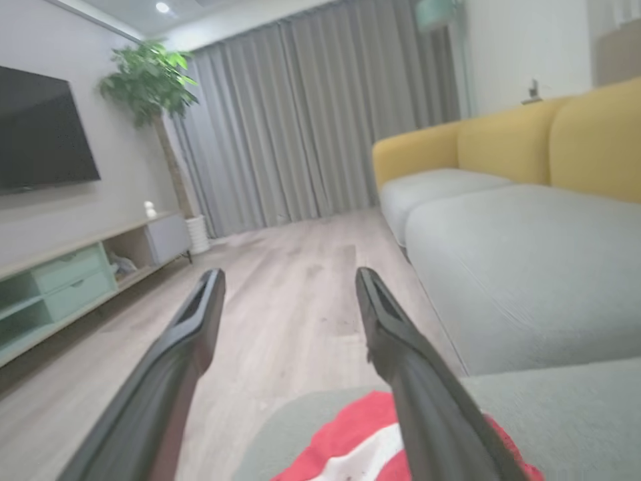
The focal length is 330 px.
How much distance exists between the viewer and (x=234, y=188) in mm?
3820

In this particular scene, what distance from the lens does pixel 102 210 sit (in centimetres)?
235.1

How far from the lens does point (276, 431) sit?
14.59 inches

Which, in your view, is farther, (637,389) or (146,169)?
(146,169)

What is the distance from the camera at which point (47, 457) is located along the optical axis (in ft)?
2.823

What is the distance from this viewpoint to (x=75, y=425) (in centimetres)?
98.7

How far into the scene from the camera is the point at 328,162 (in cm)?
368.1

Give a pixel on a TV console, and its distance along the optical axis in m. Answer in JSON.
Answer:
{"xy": [30, 301], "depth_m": 1.421}

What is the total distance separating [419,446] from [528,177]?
185.6cm

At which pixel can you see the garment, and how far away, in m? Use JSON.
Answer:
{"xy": [350, 441], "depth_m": 0.236}

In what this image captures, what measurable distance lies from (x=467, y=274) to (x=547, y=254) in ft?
0.505

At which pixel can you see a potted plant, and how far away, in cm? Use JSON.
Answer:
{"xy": [149, 80], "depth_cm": 268.1}

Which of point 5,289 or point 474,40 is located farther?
point 474,40

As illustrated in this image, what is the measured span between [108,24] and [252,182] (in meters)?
1.970

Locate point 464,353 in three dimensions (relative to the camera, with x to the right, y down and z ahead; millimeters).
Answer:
(313, 248, 728)

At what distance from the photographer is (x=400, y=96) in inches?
136.98

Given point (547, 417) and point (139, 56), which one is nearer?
point (547, 417)

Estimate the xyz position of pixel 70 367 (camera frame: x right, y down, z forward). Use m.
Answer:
(-1.183, 0.600, 1.391)

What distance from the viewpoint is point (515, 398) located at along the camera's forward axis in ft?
1.143

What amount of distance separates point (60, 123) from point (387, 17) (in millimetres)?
3057
